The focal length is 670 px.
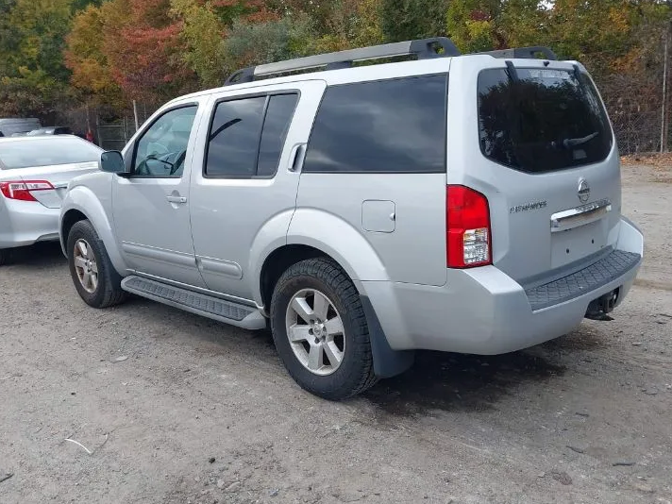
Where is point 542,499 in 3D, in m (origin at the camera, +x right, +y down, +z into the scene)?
(0.94, 1.13, 3.03)

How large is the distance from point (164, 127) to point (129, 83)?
20.9 meters

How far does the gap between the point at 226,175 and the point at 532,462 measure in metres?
2.68

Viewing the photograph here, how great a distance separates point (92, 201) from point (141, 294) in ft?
3.69

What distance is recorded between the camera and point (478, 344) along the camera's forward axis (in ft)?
11.2

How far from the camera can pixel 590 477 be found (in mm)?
3179

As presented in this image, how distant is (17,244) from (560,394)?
636 cm

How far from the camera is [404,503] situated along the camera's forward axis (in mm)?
3073

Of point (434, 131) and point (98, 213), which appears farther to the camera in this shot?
point (98, 213)

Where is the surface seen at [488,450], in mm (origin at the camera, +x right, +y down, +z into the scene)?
(795, 1035, 3476)

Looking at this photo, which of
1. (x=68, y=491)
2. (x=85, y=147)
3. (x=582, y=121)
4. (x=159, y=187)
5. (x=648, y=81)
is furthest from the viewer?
(x=648, y=81)

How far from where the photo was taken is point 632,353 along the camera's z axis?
180 inches

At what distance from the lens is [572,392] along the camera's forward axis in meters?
4.07

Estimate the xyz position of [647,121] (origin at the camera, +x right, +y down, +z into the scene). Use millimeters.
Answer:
(7249, -3037, 15283)

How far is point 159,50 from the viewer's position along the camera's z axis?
23608 millimetres

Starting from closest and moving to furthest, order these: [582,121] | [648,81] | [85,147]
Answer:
[582,121], [85,147], [648,81]

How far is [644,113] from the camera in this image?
15289 mm

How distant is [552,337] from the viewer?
12.0ft

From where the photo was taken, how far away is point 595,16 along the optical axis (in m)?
17.2

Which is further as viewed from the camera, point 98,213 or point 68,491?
point 98,213

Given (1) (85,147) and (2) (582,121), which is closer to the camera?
(2) (582,121)

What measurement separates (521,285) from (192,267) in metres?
2.54

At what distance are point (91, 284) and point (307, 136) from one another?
3260 mm
